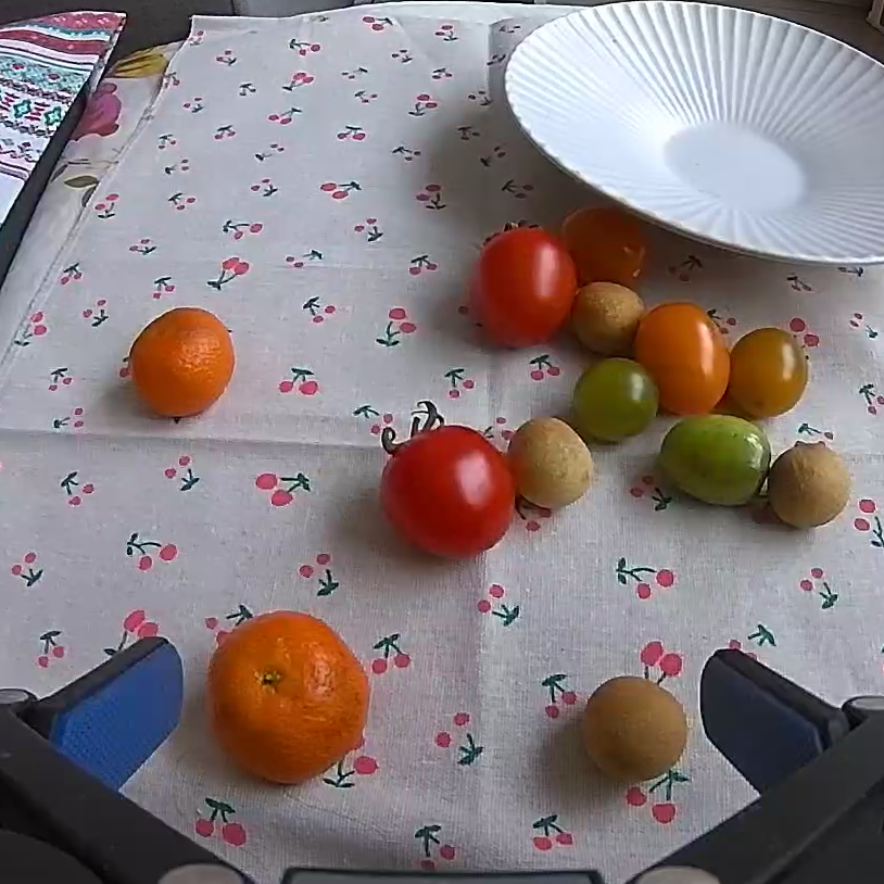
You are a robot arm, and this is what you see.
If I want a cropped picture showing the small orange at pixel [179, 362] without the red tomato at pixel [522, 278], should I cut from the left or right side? Right
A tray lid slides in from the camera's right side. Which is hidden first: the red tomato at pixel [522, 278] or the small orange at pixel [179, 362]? The red tomato
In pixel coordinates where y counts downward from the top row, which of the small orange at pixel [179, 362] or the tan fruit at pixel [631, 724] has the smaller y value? The small orange
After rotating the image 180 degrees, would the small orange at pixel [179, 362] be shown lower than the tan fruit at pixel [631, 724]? Yes
